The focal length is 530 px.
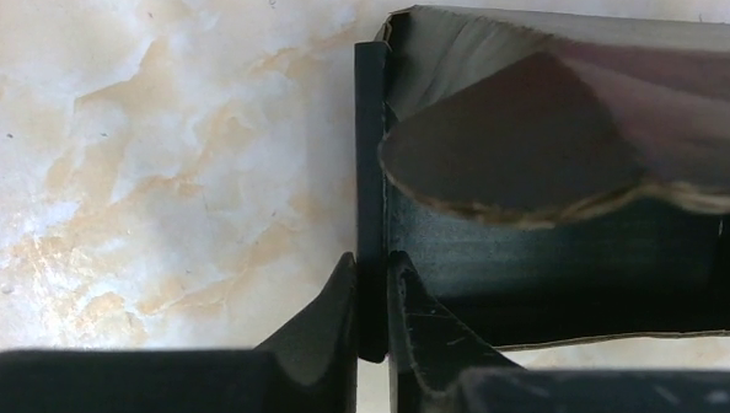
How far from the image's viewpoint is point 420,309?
106mm

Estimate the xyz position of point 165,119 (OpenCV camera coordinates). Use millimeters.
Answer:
(-54, -24, 145)

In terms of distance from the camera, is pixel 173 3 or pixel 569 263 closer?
pixel 173 3

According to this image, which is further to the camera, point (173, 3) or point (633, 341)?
point (633, 341)

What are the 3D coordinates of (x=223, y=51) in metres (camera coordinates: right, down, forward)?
(-0.039, -0.042, 0.144)

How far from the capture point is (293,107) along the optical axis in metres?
0.149

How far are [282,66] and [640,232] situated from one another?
0.121m

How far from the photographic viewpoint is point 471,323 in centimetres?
9.5

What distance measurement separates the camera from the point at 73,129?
0.142m

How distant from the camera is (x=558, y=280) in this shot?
165 millimetres

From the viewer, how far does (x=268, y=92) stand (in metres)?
0.148

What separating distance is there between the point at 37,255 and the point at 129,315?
0.029m

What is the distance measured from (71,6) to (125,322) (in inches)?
3.40

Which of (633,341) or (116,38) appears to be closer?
(116,38)

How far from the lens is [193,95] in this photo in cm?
14.5

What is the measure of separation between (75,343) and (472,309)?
0.115 meters

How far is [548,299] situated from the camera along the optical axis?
6.50 inches

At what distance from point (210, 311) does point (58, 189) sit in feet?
0.173

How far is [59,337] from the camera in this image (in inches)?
5.91

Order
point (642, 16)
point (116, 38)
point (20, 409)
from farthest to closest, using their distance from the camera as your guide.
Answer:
point (642, 16) > point (116, 38) > point (20, 409)

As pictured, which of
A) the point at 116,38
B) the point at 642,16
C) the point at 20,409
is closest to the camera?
the point at 20,409

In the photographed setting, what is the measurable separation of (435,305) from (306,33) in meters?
0.084

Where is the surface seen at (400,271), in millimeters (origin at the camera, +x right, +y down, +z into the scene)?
(9, 16, 130)
